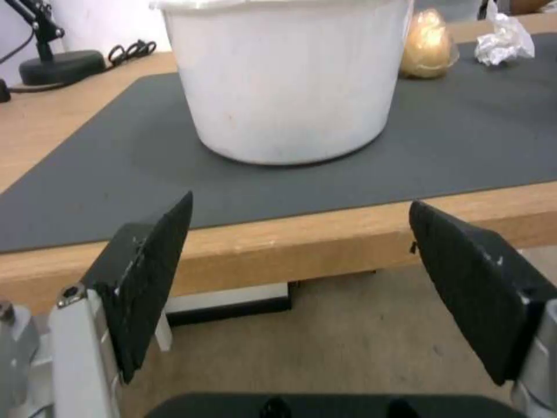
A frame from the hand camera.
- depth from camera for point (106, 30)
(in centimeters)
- 71.4 cm
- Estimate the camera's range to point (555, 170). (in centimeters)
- 21.3 cm
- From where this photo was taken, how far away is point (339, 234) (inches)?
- 6.8 in
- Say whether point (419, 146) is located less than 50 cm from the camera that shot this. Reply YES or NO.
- YES
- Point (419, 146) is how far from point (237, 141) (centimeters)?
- 16.1 cm
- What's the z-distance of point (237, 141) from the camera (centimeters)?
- 22.8 cm
